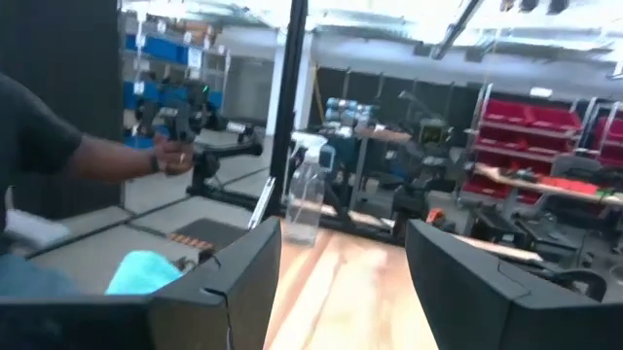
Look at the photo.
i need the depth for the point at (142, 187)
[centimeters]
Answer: 330 cm
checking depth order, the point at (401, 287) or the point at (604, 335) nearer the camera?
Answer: The point at (604, 335)
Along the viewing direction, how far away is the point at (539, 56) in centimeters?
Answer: 418 cm
